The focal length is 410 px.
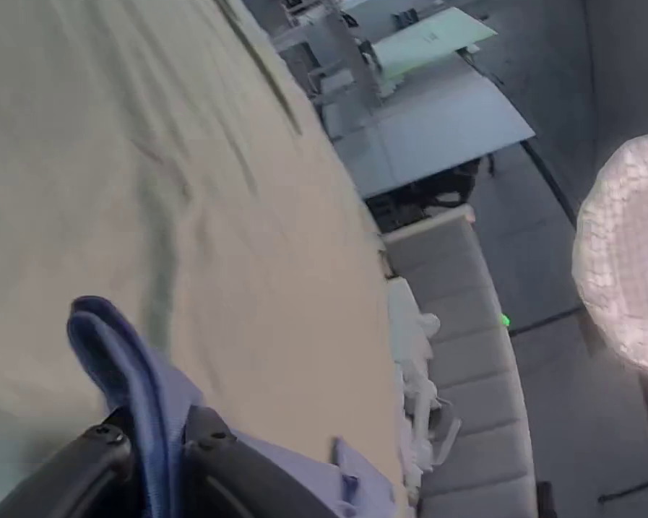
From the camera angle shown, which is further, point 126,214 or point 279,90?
point 279,90

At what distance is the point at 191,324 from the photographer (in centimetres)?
29.4

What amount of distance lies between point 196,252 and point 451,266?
4.363ft

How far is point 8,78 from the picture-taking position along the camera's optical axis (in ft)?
0.567

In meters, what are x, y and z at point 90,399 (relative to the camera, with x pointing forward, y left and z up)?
(0.181, 0.116, -0.076)

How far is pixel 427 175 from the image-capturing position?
3285mm

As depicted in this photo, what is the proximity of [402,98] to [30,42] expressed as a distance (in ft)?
14.372

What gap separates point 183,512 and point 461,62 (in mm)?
4970

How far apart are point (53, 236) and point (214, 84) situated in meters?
0.384

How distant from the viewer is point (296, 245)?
0.615 m

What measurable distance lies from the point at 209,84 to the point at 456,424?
45.54 inches

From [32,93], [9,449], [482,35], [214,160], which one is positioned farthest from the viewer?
[482,35]

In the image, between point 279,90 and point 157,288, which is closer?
point 157,288

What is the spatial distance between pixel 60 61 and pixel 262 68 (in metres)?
0.633

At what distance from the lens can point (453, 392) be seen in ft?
4.121

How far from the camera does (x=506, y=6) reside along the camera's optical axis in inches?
218.18

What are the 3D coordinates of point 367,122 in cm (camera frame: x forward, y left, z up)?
(415.1, -50.1, 138.1)

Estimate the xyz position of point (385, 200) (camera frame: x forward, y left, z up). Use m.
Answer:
(3.421, -0.522, 0.471)

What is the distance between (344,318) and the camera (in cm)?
78.5

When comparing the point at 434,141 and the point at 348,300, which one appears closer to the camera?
the point at 348,300

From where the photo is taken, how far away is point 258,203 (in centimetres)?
51.6

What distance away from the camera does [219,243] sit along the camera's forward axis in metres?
0.378

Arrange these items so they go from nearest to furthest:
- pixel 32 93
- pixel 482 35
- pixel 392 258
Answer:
1. pixel 32 93
2. pixel 392 258
3. pixel 482 35
